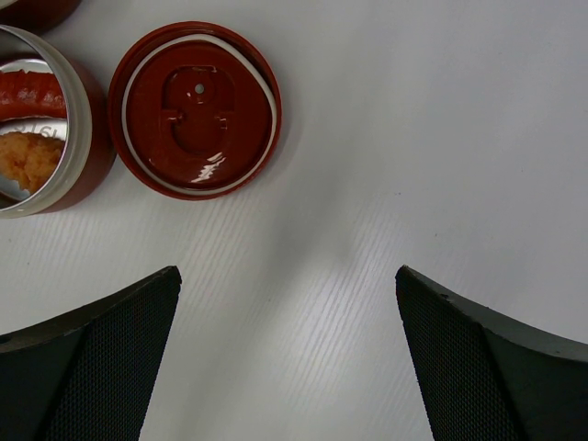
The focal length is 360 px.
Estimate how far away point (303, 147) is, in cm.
25.5
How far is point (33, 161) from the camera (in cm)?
22.0
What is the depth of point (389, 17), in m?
0.246
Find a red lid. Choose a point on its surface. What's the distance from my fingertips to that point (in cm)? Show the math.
Where the fingertips would meet: pixel (284, 272), depth ~ 14.9 cm
Red lid: pixel (195, 105), depth ~ 24.6 cm
Forward = object depth - fingertip depth = 24.6 - 14.9 = 9.7 cm
Right of the fingertips ~ -6.4 cm
Down from the fingertips ~ -10.1 cm
Straight-line distance = sqrt(forward**2 + right**2 + down**2) = sqrt(9.7**2 + (-6.4)**2 + (-10.1)**2) = 15.4 cm
